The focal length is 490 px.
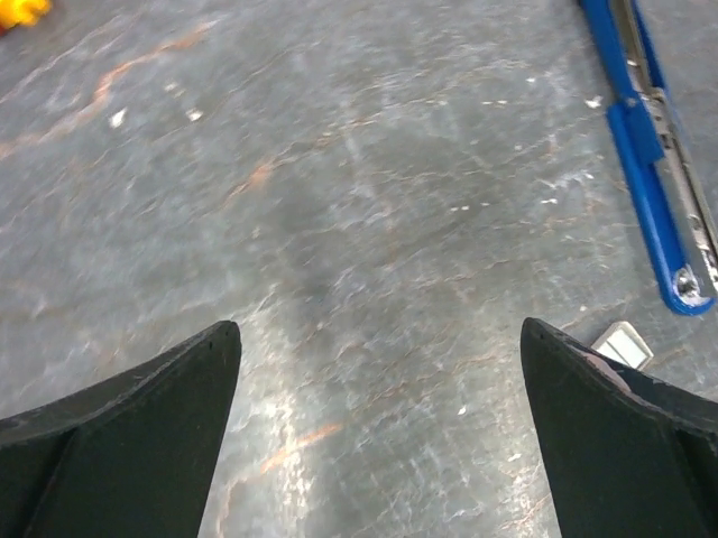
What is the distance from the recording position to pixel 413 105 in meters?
0.320

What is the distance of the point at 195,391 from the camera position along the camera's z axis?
11.4cm

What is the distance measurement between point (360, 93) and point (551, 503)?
296 mm

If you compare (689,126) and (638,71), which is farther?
(689,126)

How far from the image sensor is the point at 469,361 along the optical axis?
0.311m

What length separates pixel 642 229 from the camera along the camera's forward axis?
1.045 ft

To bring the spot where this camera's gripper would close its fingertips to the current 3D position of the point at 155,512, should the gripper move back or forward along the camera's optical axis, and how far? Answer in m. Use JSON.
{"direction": "back", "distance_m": 0.054}

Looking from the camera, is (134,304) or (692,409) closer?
(692,409)

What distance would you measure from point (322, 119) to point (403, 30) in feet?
0.269

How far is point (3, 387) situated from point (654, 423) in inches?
13.79

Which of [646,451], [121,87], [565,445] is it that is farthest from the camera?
[121,87]

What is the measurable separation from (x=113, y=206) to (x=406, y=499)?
0.261 m

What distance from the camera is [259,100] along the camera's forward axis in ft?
1.040

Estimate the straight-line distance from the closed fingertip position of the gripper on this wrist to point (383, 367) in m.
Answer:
0.166

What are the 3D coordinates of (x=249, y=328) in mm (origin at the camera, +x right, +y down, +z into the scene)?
(-68, 38, 308)

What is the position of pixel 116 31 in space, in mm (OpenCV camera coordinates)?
(-155, -152, 317)

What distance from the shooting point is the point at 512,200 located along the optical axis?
1.043ft

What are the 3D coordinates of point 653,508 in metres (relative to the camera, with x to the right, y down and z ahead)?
(0.047, 0.038, 0.074)

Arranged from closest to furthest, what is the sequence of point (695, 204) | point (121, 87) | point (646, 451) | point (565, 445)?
point (646, 451)
point (565, 445)
point (695, 204)
point (121, 87)

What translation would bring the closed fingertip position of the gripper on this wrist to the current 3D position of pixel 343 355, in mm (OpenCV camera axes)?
(-15, 36, 160)

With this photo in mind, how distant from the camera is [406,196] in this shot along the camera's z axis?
1.037ft

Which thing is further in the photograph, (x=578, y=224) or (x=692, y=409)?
(x=578, y=224)

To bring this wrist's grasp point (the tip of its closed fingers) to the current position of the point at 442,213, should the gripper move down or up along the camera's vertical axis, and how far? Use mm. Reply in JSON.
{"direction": "up", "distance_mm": 55}

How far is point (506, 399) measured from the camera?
310 mm

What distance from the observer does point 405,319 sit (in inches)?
12.26

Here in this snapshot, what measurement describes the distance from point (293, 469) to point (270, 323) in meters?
0.092

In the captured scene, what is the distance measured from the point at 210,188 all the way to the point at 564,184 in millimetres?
233
